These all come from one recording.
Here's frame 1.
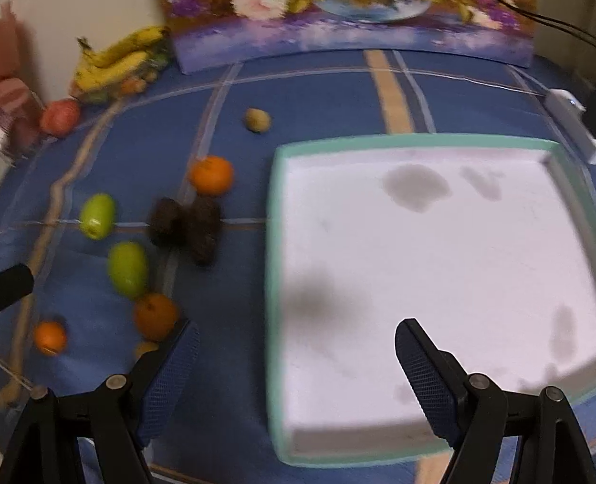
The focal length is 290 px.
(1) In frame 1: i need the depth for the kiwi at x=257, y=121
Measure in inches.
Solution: Depth: 10.8 inches.
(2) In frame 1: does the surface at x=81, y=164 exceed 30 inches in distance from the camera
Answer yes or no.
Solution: No.
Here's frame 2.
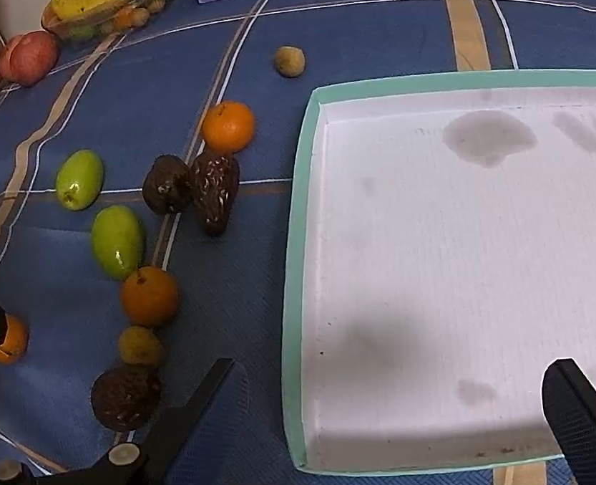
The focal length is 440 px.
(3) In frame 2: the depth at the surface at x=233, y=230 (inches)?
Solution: 10.8 inches.
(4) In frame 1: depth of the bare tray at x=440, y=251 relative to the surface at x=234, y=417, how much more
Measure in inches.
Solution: Something like 1.3 inches.
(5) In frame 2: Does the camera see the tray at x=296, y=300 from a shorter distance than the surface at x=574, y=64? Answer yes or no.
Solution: Yes.
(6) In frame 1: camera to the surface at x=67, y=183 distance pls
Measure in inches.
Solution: The surface at x=67, y=183 sits about 12.5 inches away.
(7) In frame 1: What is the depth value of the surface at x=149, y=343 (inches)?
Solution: Its depth is about 7.3 inches.
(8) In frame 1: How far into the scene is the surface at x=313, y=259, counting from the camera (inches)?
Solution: It's roughly 8.3 inches from the lens.
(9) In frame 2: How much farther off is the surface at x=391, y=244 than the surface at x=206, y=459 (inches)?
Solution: It's 5.9 inches farther away.
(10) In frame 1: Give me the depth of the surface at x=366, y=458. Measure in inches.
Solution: 5.0 inches or so.
